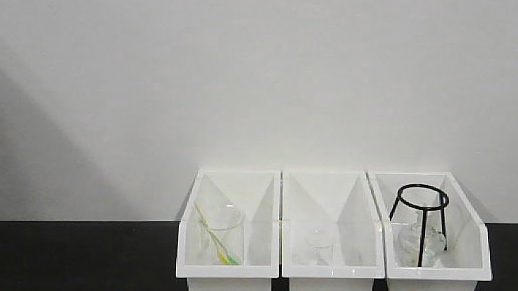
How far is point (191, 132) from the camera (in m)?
0.890
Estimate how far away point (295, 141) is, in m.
0.899
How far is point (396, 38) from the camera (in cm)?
81.8
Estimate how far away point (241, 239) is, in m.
0.887
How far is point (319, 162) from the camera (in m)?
0.913
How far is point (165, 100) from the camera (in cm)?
86.1
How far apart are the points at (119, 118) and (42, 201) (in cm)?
24.4
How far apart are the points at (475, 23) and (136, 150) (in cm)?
63.0
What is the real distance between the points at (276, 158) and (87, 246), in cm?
38.7
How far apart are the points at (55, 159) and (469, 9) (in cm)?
77.9
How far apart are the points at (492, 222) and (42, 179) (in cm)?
87.5
